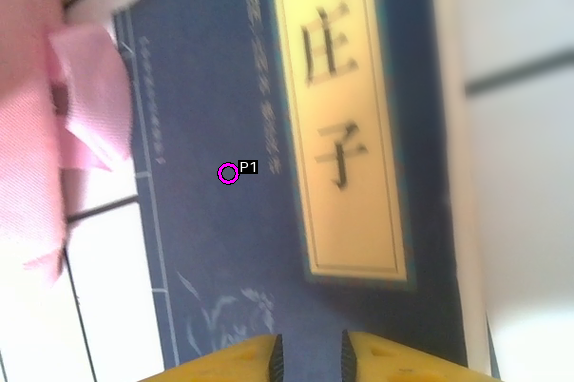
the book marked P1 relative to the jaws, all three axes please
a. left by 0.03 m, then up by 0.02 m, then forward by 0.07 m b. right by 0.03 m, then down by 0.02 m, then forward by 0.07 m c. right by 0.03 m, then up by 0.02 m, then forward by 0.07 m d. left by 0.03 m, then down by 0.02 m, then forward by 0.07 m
a

